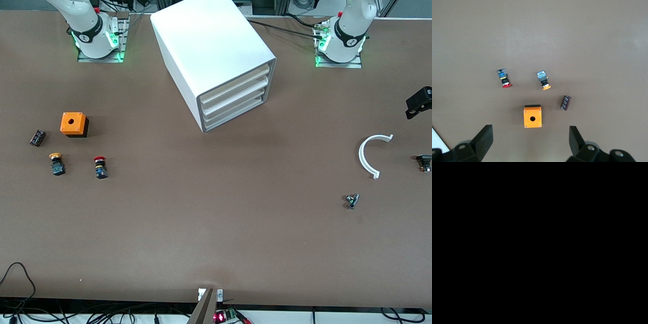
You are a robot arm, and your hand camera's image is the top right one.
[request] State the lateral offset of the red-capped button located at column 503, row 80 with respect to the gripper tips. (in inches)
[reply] left by 5.5
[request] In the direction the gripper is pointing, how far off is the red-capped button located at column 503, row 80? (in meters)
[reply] 0.382
